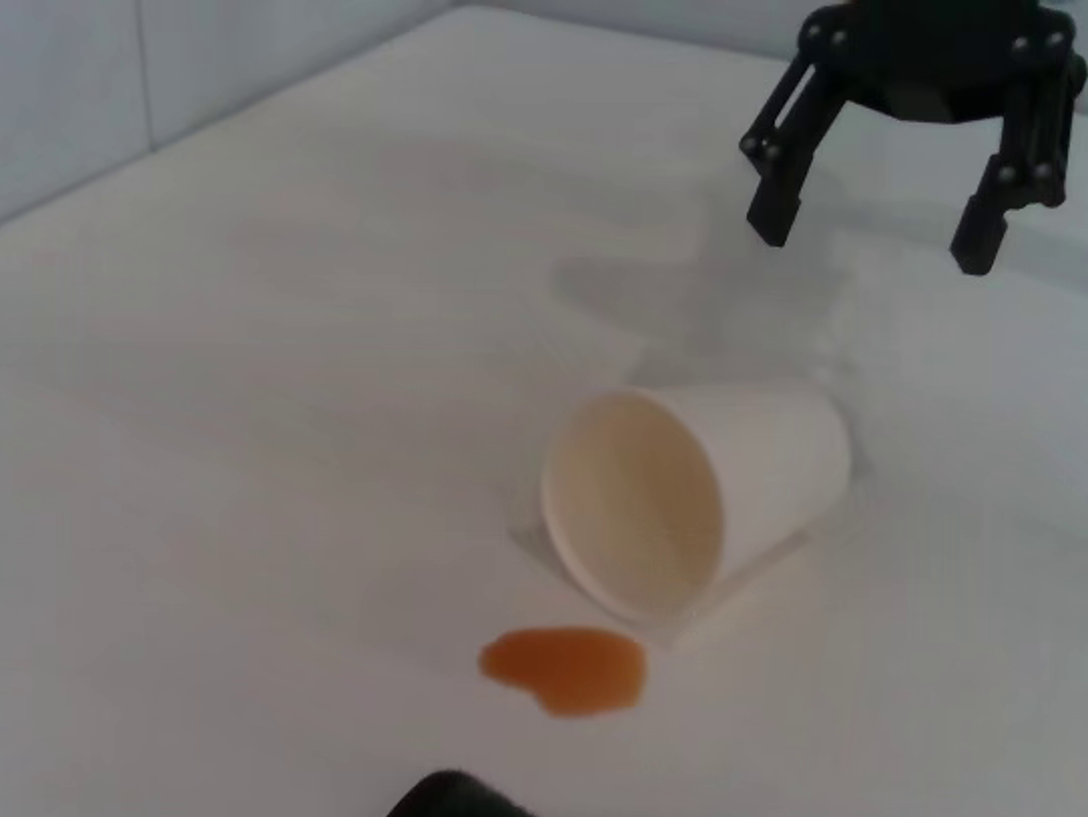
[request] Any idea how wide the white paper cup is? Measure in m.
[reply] 0.07
